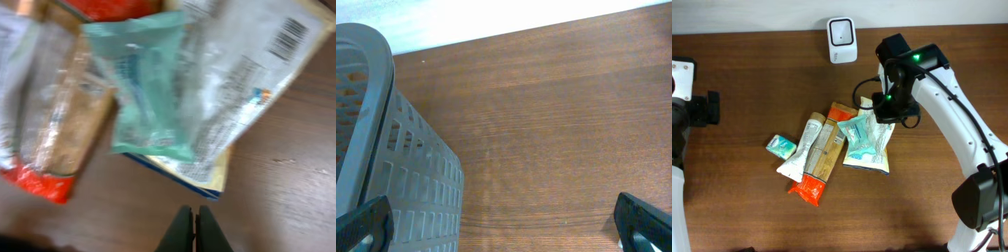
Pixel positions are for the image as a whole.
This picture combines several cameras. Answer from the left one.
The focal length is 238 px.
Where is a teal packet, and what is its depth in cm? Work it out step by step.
Location: (144, 88)
Edges: (134, 19), (140, 154)
Span in pixels = √((140 − 134)² + (154 − 19)²) = 135 px
Real span ≈ 12.1 cm
Distance from the camera = focal length × real span ÷ span in pixels = 238 × 12.1 ÷ 135 = 21.3 cm
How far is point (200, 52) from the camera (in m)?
0.198
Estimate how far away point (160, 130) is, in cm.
21.3
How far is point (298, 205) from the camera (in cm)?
28.3
